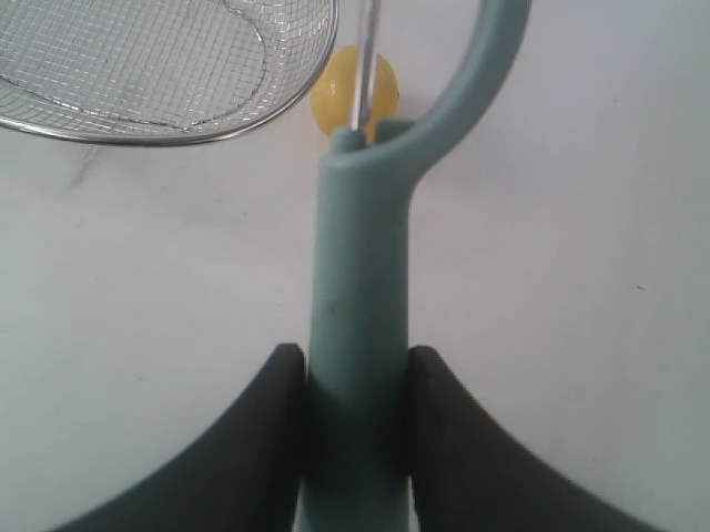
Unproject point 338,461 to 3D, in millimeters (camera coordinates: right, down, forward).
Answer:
(-3, 41, 102)

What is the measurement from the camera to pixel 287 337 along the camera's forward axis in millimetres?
344

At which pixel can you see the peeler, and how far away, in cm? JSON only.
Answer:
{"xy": [361, 267], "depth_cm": 10.2}

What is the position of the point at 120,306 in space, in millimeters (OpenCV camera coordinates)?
(-143, 39, 338)

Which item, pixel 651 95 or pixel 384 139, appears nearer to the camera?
pixel 384 139

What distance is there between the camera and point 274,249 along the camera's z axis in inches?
14.15

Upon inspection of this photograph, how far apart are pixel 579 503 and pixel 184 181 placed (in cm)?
34.0

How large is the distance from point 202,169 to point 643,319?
0.315m

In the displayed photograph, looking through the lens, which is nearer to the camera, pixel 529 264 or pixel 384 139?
pixel 384 139

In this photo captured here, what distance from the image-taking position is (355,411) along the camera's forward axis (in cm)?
10.1

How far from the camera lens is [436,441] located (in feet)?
0.273

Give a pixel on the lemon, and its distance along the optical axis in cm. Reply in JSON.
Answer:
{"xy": [377, 83], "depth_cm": 34.2}

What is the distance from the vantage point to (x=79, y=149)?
1.196 feet

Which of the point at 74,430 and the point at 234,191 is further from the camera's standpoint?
the point at 234,191

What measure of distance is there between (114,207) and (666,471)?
38.6 centimetres

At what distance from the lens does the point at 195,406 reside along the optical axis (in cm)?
32.5

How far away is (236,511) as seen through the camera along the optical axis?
0.062 meters

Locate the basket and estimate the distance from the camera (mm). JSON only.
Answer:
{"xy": [168, 67], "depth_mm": 388}

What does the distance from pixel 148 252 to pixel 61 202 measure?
6.4cm

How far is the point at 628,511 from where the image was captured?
333 mm
